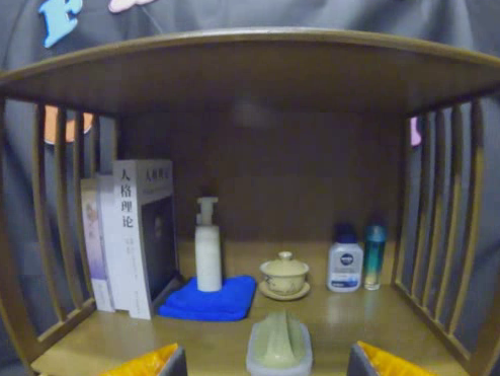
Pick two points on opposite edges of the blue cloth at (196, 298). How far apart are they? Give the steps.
True span: about 13.7 cm
Edges: (167, 298), (252, 298)
Span in pixels = 252 - 167 = 85 px
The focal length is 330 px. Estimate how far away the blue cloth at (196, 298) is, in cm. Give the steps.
Depth = focal length * true span / span in pixels = 330 * 13.7 / 85 = 53.2 cm
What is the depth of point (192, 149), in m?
0.573
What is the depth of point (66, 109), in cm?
37.6
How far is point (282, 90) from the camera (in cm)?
39.2
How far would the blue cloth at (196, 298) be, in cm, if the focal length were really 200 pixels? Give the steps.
Depth = focal length * true span / span in pixels = 200 * 13.7 / 85 = 32.2 cm
